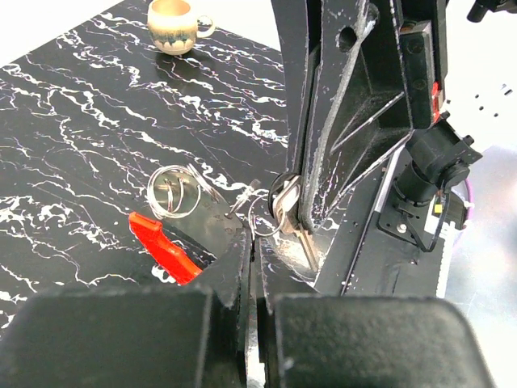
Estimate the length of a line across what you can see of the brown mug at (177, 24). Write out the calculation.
Physical size ≈ 10.2 cm
Edge pixels: (150, 32), (198, 19)
Size in pixels = √((198 - 150)² + (32 - 19)²) = 50 px
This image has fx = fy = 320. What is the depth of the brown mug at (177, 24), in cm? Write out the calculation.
Distance from the camera = focal length × physical size / size in pixels = 320 × 10.2 / 50 = 65.3 cm
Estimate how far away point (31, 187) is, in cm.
46.8
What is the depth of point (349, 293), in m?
0.433
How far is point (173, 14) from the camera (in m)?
0.656
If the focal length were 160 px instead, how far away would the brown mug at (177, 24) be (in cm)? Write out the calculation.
Distance from the camera = focal length × physical size / size in pixels = 160 × 10.2 / 50 = 32.6 cm
